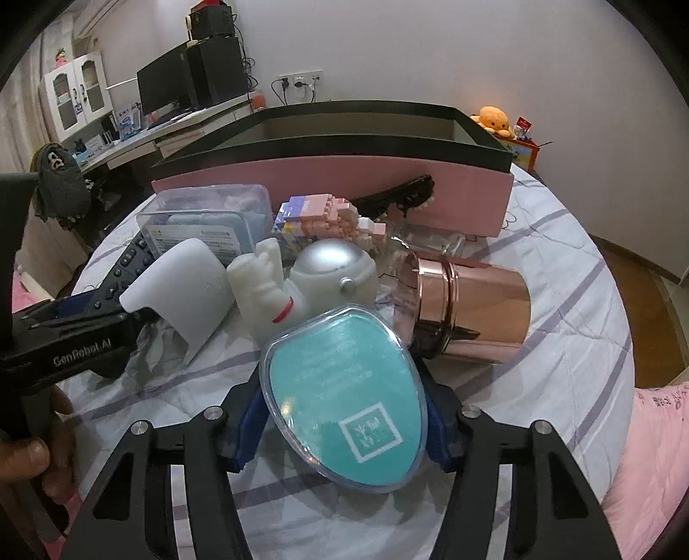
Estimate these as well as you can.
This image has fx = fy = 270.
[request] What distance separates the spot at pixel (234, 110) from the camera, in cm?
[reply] about 98cm
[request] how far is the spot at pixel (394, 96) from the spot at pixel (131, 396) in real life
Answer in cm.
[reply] about 144cm
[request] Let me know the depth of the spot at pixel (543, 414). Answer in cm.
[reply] about 9cm
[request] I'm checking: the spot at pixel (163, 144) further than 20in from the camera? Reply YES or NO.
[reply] YES
